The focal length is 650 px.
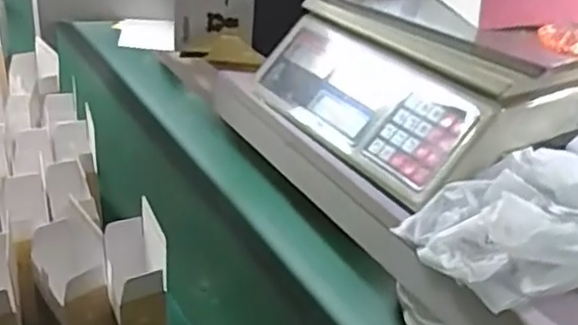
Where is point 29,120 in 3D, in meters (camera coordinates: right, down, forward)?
(-0.466, -0.075, 1.158)

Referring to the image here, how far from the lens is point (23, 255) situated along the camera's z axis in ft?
2.999

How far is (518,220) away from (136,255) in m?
0.535

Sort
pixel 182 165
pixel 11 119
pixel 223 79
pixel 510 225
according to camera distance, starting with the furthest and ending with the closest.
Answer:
pixel 182 165, pixel 11 119, pixel 223 79, pixel 510 225

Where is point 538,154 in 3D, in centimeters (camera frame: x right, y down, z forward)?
(19.6, -0.6, 52.0)

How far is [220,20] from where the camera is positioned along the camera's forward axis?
74.8 centimetres

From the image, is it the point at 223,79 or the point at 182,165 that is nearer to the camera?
the point at 223,79

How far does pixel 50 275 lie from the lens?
32.36 inches

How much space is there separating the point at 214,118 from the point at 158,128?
5.37 inches

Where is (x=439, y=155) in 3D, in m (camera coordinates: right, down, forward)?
(0.118, -0.005, 0.519)

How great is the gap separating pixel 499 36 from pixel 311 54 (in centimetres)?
18.9

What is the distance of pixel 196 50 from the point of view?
0.759 meters

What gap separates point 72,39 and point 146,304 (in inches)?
37.85

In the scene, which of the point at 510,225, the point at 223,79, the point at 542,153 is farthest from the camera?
the point at 223,79

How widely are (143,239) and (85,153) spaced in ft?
0.773

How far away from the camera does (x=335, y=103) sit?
0.625 meters

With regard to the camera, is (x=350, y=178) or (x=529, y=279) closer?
(x=529, y=279)

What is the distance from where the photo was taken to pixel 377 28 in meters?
0.624

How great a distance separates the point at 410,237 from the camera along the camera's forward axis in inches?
19.61

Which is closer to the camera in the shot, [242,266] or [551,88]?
[551,88]

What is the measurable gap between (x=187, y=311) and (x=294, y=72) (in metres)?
0.521

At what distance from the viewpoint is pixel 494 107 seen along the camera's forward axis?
1.695ft

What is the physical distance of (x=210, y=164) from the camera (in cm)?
171.6
